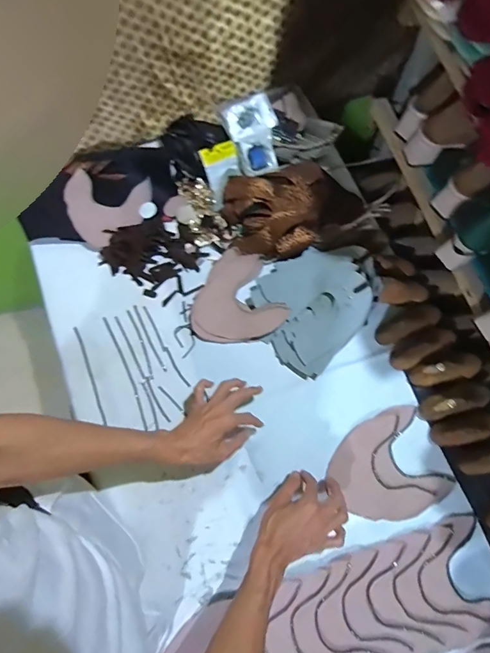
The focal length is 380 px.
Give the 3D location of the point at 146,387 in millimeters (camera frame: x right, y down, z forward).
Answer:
(-178, 111, 699)

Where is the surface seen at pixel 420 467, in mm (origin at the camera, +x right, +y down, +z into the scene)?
(304, 244, 655)

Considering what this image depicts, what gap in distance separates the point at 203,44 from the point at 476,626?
1.143m

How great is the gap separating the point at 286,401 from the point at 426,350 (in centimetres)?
27.4

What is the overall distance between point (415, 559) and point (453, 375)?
1.025ft

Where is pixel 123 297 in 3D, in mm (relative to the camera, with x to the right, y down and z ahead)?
(-237, -57, 753)

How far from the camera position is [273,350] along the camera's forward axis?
2.354ft

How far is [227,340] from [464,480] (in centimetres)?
48.0

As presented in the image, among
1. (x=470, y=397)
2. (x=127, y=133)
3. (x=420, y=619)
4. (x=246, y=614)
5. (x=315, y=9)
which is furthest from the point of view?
(x=127, y=133)

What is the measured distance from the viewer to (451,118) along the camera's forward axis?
64.6 centimetres

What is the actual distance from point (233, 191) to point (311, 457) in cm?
52.6

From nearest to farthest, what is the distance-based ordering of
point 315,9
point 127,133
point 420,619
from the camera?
point 420,619 < point 315,9 < point 127,133

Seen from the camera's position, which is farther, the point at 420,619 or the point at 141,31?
the point at 141,31

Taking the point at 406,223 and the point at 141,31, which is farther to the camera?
the point at 406,223

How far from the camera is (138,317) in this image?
2.444ft

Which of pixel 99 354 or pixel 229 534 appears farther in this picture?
pixel 99 354

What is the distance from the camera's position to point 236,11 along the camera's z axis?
73.9 cm

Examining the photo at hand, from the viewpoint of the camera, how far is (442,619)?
582mm

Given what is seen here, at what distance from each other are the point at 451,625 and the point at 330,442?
1.047 feet

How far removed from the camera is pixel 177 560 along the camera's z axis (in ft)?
2.019

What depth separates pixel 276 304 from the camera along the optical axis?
2.383 feet

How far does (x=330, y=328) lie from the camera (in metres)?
0.669

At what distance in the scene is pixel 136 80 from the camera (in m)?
0.829
